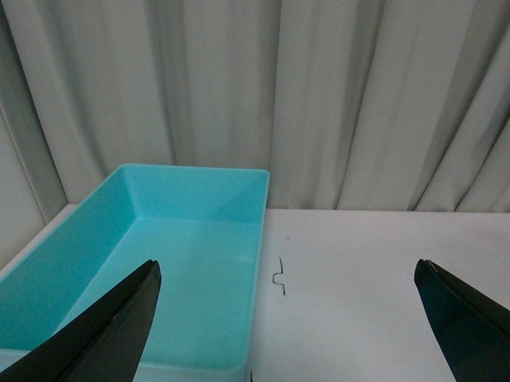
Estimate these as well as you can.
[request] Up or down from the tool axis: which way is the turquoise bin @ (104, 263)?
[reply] Down
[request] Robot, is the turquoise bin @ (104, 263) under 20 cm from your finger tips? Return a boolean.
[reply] False
